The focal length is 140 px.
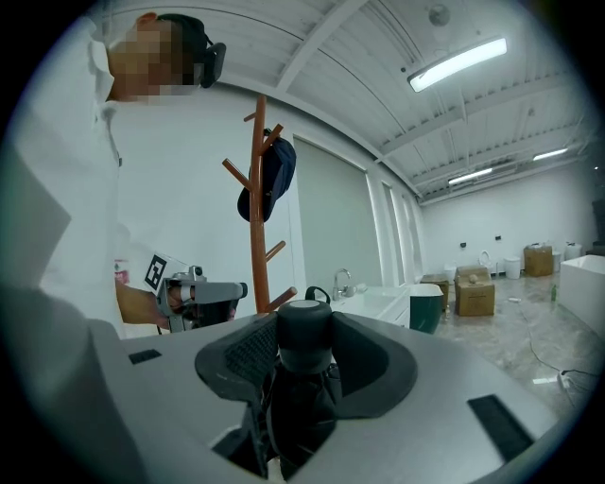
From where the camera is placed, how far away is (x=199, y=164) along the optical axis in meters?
0.734

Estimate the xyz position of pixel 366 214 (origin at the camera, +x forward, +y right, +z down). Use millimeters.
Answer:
(2061, 959, -432)

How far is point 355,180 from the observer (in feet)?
6.770

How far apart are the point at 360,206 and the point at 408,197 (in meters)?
2.542

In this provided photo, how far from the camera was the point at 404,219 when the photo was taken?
273.9 cm

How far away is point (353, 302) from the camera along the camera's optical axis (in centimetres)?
114.3

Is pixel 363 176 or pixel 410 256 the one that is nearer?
pixel 363 176

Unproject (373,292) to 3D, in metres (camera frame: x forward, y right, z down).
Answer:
(1.223, 0.659, 0.473)

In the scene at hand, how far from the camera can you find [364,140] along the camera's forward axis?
1.718 metres

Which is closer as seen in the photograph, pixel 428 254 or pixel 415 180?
pixel 415 180

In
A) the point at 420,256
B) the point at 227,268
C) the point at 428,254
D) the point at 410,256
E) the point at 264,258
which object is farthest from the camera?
the point at 428,254

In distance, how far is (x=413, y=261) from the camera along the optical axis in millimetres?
2774

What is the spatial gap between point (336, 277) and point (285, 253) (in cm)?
46.2

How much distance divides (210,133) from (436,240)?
5.523 m

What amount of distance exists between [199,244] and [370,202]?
2.359 metres

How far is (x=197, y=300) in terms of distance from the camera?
0.600ft

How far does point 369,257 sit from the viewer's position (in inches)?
75.23

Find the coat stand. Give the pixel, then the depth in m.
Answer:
(256, 208), 0.312 m
